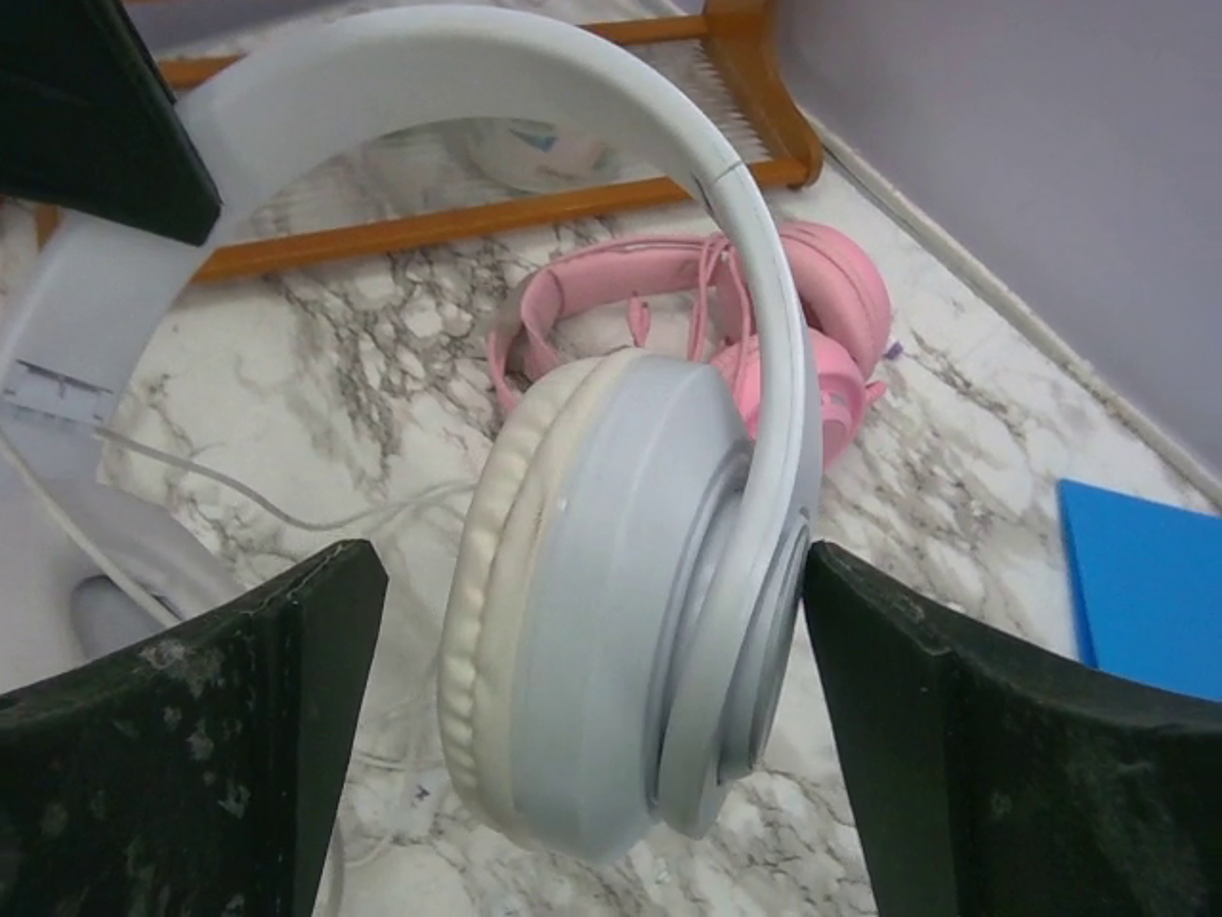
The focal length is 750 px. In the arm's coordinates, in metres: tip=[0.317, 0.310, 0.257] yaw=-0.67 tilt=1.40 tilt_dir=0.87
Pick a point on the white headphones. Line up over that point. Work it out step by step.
White headphones: pixel (621, 612)
Where the gripper would land: (587, 562)
Gap right in the image ≈ -0.001 m
Gap up in the image ≈ -0.023 m
Image right, in the arm's axes = (cos(yaw), sin(yaw)) = (cos(-0.67), sin(-0.67)) = (0.784, -0.621)
Image up, in the arm's axes = (-sin(yaw), cos(yaw)) = (0.621, 0.784)
Move = gap right × image right + gap up × image up = -0.001 × (0.784, -0.621) + (-0.023) × (0.621, 0.784) = (-0.015, -0.017) m
New position = tip + move = (0.317, 0.310) + (-0.015, -0.017) = (0.302, 0.293) m
Distance to move = √((-0.015)² + (-0.017)²) = 0.023 m
Lined up already (within 0.02 m)? 0.023 ≥ 0.02, so no
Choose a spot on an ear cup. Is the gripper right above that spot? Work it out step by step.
Ear cup: pixel (537, 444)
Where the gripper would land: (587, 562)
Gap right in the image ≈ -0.013 m
Gap up in the image ≈ 0.002 m
Image right, in the arm's axes = (cos(yaw), sin(yaw)) = (cos(-0.67), sin(-0.67)) = (0.784, -0.621)
Image up, in the arm's axes = (-sin(yaw), cos(yaw)) = (0.621, 0.784)
Move = gap right × image right + gap up × image up = -0.013 × (0.784, -0.621) + 0.002 × (0.621, 0.784) = (-0.009, 0.010) m
New position = tip + move = (0.317, 0.310) + (-0.009, 0.010) = (0.308, 0.320) m
Distance to move = √((-0.009)² + 0.010²) = 0.013 m
Lined up (within 0.02 m)? 0.013 < 0.02, so yes
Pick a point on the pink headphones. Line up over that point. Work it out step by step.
Pink headphones: pixel (837, 281)
Where the gripper would land: (587, 562)
Gap right in the image ≈ 0.144 m
Gap up in the image ≈ 0.217 m
Image right, in the arm's axes = (cos(yaw), sin(yaw)) = (cos(-0.67), sin(-0.67)) = (0.784, -0.621)
Image up, in the arm's axes = (-sin(yaw), cos(yaw)) = (0.621, 0.784)
Move = gap right × image right + gap up × image up = 0.144 × (0.784, -0.621) + 0.217 × (0.621, 0.784) = (0.248, 0.081) m
New position = tip + move = (0.317, 0.310) + (0.248, 0.081) = (0.565, 0.391) m
Distance to move = √(0.248² + 0.081²) = 0.261 m
Lined up already (within 0.02 m)? 0.261 ≥ 0.02, so no
